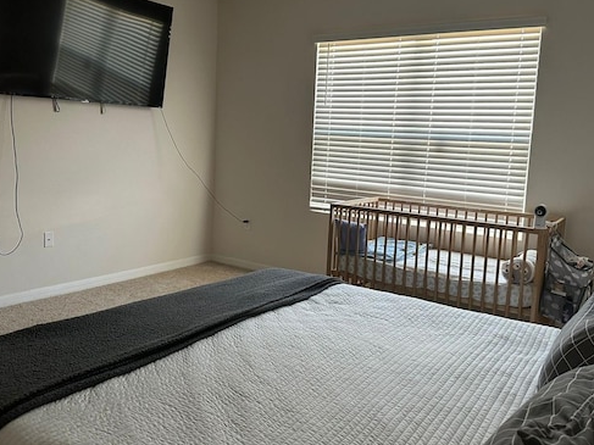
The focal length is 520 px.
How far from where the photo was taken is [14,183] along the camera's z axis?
11.8 ft

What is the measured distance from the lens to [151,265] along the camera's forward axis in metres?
4.69

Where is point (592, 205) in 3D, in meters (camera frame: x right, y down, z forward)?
(1.88, -0.11, 3.32)

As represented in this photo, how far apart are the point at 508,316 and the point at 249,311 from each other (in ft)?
5.98

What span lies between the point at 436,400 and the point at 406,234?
2.05 metres

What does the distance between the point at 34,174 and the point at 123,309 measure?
221cm

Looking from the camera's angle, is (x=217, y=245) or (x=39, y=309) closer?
(x=39, y=309)

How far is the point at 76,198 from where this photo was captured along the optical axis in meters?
4.00

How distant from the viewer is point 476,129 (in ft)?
12.2

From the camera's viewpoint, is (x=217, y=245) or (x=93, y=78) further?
(x=217, y=245)

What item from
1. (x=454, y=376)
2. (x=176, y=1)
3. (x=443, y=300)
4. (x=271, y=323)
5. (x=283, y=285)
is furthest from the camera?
(x=176, y=1)

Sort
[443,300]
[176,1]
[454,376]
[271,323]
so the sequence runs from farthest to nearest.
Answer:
1. [176,1]
2. [443,300]
3. [271,323]
4. [454,376]

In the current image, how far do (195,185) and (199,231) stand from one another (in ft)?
1.47

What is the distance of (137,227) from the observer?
14.8ft

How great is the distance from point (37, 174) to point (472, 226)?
9.75ft

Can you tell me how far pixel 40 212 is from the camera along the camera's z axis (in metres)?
3.79

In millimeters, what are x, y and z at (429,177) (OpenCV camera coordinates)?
(1014, -345, 3976)

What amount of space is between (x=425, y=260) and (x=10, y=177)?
284 centimetres

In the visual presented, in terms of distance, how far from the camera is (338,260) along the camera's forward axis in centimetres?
374

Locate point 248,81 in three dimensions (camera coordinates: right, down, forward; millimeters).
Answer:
(-452, -1313, 4815)

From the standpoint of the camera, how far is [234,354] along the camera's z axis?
1657 millimetres

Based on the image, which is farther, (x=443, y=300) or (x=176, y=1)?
(x=176, y=1)

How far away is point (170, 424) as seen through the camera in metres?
1.24
